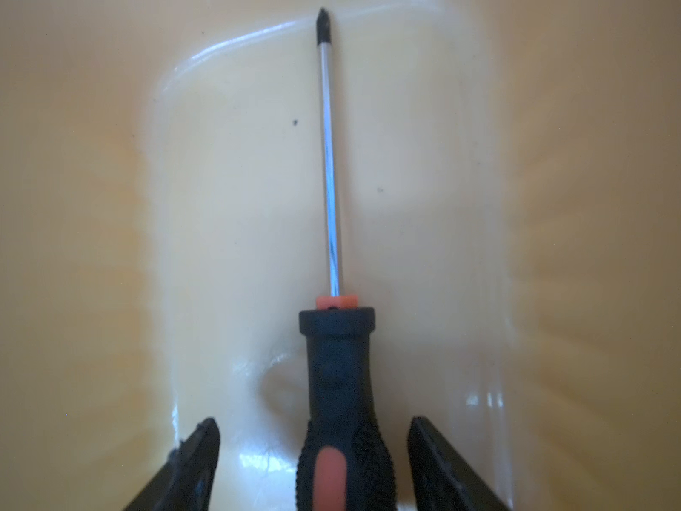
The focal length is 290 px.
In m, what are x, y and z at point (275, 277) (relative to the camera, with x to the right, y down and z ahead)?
(-0.028, 0.009, 0.118)

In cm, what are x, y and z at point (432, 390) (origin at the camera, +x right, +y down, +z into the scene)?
(3.4, 4.8, 11.1)

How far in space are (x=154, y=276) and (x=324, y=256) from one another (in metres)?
0.079

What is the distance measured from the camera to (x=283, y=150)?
0.119 m

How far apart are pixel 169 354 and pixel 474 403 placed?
0.421 feet

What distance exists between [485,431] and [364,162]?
10.5 cm

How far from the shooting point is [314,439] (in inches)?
3.32

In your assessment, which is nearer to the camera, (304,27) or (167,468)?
(167,468)

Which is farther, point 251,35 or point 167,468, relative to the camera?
point 251,35

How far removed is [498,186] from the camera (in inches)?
4.19

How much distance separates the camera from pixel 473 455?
108 mm

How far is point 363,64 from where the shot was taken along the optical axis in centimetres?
11.7

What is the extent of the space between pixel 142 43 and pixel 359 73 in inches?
3.72

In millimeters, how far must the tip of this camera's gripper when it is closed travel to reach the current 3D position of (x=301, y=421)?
27

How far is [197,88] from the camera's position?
0.125m

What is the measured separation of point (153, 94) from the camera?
12.5cm

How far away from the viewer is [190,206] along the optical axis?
0.124 meters

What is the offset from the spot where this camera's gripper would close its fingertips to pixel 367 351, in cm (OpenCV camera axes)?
(1.8, -2.5, 0.1)

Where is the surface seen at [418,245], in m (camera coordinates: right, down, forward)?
(0.029, -0.003, 0.112)

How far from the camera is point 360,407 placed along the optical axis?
0.086 meters

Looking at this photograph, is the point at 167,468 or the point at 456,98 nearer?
the point at 167,468

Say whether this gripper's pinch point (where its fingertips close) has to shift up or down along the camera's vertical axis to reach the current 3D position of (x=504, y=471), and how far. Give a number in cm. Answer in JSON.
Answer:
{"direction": "down", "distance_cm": 1.9}

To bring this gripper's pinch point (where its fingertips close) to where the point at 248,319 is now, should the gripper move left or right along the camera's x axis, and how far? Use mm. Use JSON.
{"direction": "left", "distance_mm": 31}

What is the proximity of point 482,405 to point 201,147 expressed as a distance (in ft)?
0.493

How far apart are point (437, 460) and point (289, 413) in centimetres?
6.4
